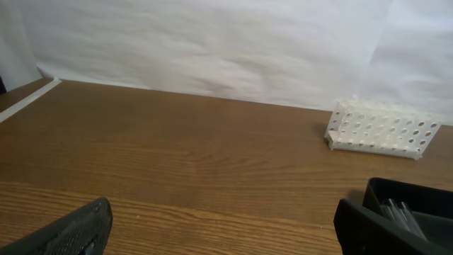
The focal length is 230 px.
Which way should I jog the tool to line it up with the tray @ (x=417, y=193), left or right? right
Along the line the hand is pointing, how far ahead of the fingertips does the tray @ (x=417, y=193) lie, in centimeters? 20.0 cm
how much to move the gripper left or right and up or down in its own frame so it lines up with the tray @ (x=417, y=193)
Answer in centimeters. 27.3 cm to the right and 15.7 cm down
